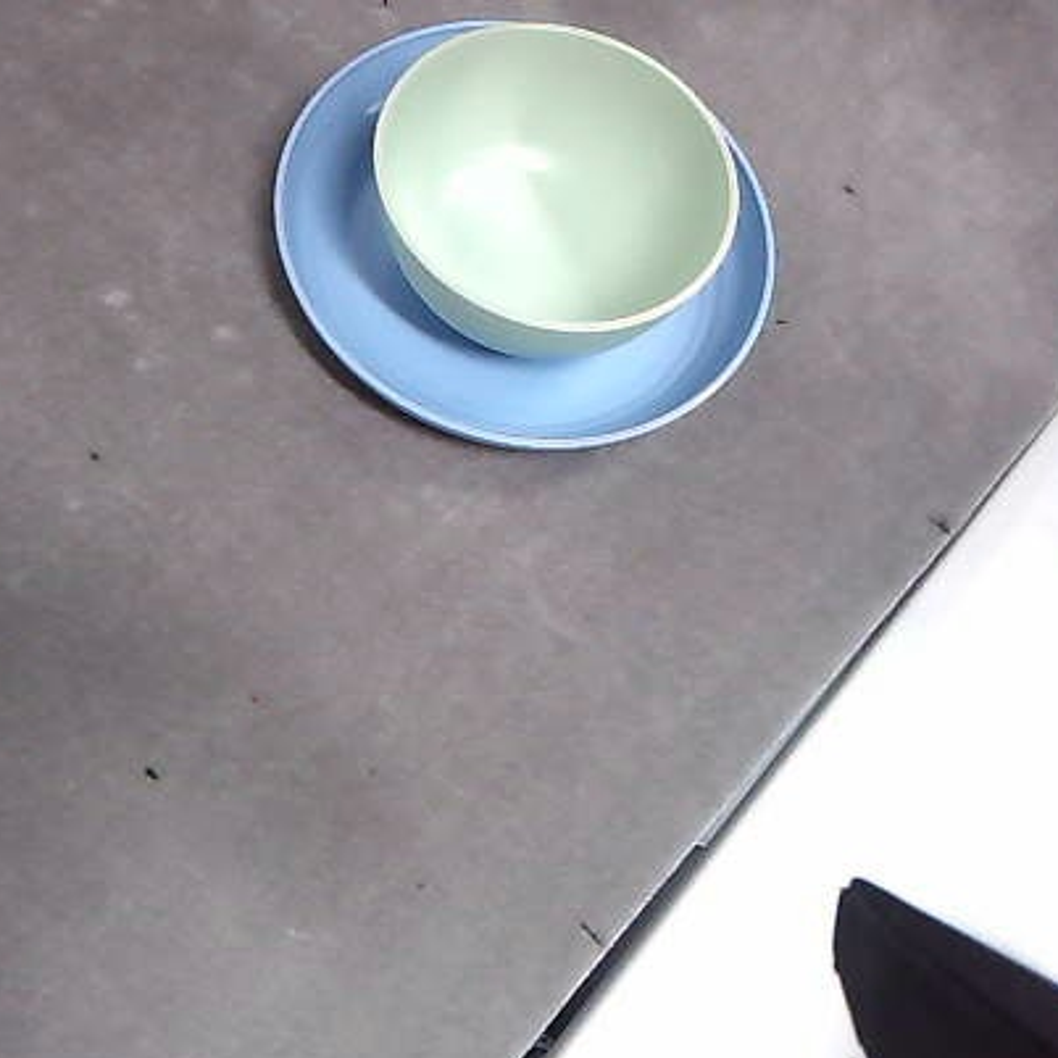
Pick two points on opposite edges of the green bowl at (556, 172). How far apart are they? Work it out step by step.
Actual span ≈ 13.6 cm
Edge pixels: (390, 239), (719, 129)
Apparent span = √((719 - 390)² + (239 - 129)²) = 347 px
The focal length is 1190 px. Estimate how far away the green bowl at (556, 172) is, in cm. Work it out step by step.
Depth = focal length · actual span / apparent span = 1190 · 13.6 / 347 = 46.6 cm
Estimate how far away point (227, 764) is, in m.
0.409
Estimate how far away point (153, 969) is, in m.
0.384
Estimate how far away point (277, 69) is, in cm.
51.3
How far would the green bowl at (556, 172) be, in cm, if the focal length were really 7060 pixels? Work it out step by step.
Depth = focal length · actual span / apparent span = 7060 · 13.6 / 347 = 276.7 cm
